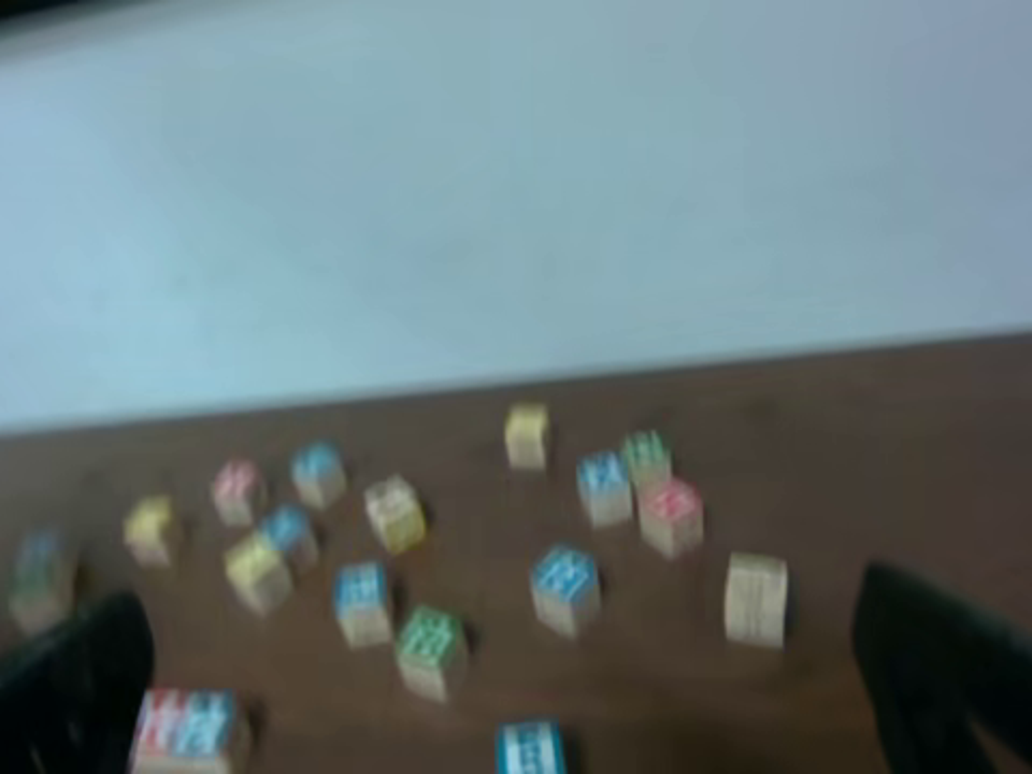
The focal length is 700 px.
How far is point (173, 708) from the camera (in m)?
0.387
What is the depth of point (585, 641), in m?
0.408
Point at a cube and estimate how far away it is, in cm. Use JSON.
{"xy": [431, 654], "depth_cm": 38.6}
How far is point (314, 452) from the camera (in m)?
0.573
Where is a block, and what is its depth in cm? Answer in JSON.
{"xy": [755, 590], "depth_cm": 37.7}
